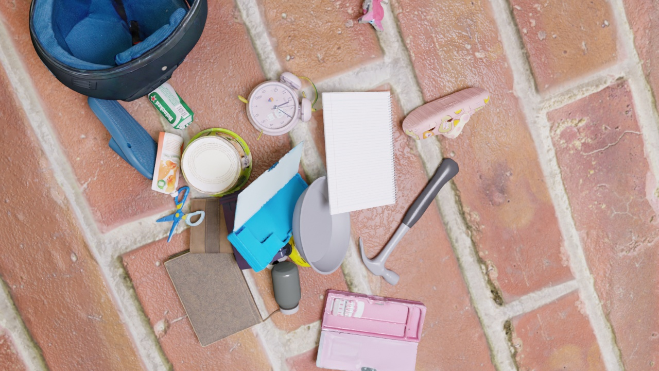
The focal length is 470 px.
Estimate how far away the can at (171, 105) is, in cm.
97.7
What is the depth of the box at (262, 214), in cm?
93.1
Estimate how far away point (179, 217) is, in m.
0.997
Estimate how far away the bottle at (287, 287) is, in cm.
103.5
